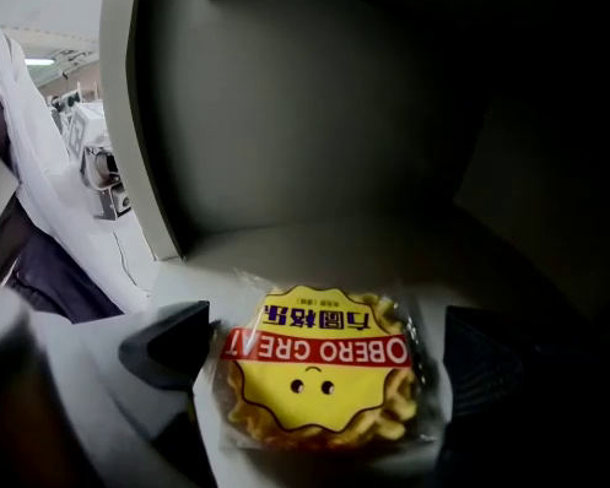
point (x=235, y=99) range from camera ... 10.4 centimeters
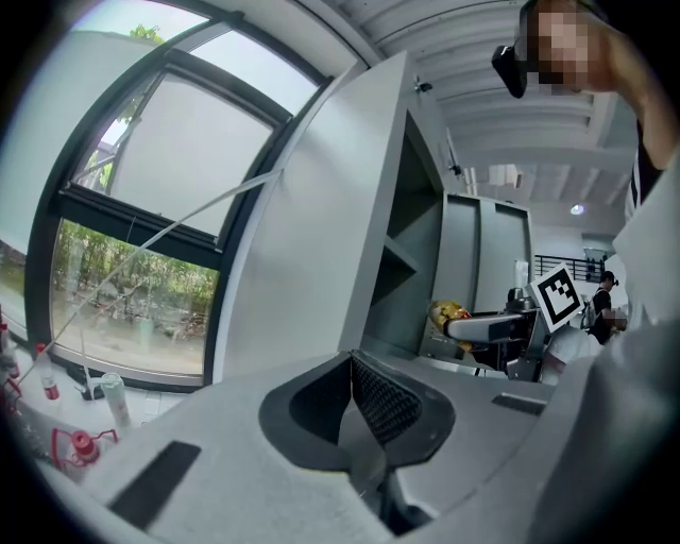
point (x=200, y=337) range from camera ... 57.9 centimeters
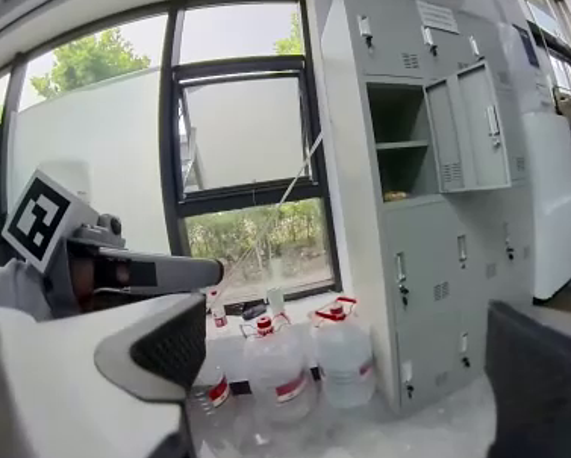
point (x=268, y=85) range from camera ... 136.3 centimeters
